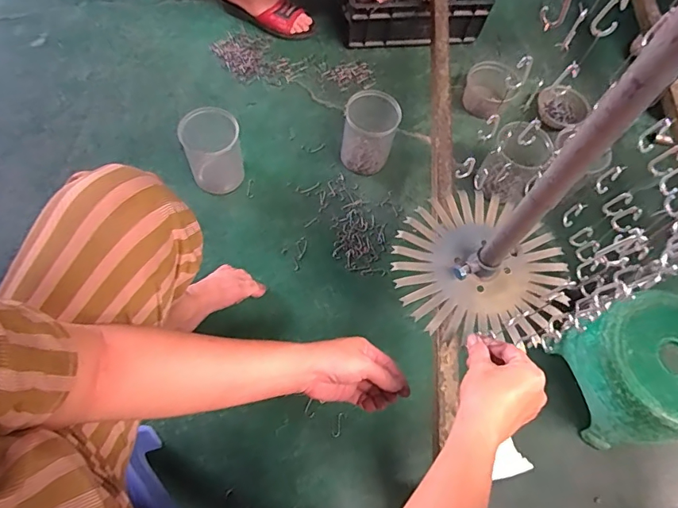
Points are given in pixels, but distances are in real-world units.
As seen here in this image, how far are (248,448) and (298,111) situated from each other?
68.4 centimetres

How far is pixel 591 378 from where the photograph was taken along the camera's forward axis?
70.0 centimetres

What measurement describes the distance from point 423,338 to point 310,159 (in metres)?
0.43

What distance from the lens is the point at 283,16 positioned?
3.540ft

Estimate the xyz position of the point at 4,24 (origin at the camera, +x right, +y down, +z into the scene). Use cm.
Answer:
(-75.6, -51.9, 104.0)

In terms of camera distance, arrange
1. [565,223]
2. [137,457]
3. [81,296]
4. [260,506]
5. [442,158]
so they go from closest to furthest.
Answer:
1. [81,296]
2. [565,223]
3. [137,457]
4. [260,506]
5. [442,158]

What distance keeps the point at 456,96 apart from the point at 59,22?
92.3cm

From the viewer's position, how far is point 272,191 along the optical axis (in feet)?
3.02

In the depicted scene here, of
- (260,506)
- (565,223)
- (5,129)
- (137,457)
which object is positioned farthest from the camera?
(5,129)

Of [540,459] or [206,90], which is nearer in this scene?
[540,459]

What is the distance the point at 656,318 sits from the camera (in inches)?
27.38

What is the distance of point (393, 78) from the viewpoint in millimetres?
1075

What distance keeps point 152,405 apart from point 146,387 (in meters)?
0.02

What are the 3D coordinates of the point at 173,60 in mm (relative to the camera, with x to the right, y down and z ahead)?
(-368, -430, 1025)

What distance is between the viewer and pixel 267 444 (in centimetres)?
71.8

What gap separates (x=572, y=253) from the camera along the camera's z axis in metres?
0.54

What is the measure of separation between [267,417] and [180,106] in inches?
26.04

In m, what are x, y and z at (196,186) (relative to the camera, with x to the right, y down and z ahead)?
(-0.282, -0.133, 0.911)

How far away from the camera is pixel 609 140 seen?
1.064ft

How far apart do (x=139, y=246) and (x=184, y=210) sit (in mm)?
90

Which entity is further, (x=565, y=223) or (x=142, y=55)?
(x=142, y=55)

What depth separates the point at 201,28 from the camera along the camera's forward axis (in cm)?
107.2

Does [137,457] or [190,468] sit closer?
[137,457]
